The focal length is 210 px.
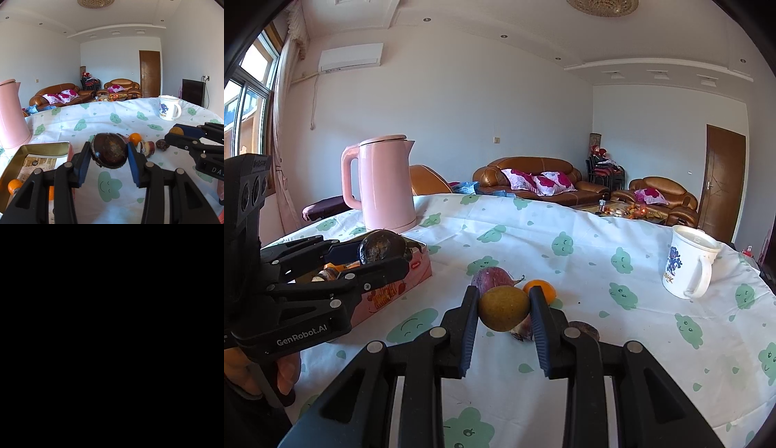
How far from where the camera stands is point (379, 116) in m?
1.856

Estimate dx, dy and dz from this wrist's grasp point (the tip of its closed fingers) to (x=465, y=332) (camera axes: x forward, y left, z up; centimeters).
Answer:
(-4.8, 1.6, -0.3)

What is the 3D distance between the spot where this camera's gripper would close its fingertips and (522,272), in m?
0.193

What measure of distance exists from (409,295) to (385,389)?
22.4cm

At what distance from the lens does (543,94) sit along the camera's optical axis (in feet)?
9.888

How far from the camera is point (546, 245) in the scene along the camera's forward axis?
1.328 feet

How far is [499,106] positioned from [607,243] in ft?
9.962

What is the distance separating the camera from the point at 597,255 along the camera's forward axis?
371 millimetres

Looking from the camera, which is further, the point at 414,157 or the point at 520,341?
the point at 414,157

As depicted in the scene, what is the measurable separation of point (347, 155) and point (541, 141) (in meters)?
3.435

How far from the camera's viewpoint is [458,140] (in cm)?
255.3

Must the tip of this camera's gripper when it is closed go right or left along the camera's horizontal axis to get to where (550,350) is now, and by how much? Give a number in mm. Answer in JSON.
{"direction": "right", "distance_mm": 17}

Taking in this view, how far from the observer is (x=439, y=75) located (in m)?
2.048

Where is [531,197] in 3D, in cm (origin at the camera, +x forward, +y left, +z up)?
(230.0, -31.6, 44.4)

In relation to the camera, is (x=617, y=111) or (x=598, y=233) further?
(x=617, y=111)

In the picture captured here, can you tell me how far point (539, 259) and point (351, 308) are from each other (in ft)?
0.988

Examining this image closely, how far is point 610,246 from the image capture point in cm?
37.2

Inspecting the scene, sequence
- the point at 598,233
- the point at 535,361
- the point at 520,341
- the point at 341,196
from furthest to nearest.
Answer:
the point at 341,196
the point at 598,233
the point at 520,341
the point at 535,361

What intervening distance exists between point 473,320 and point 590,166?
4.341 m

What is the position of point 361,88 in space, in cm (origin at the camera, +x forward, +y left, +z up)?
(157.7, 163.5, 172.5)

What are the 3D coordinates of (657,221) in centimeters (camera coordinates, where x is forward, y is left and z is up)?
(172.9, -157.1, 16.3)

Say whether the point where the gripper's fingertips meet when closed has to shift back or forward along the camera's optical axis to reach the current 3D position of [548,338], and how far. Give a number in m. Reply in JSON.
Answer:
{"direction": "back", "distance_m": 0.053}

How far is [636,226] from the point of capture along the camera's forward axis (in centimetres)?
37.5

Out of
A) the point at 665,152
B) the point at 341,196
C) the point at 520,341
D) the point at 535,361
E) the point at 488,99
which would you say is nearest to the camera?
the point at 535,361

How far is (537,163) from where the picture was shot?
308.4 centimetres

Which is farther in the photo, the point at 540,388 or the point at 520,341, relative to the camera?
the point at 520,341

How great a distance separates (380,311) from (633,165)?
14.845ft
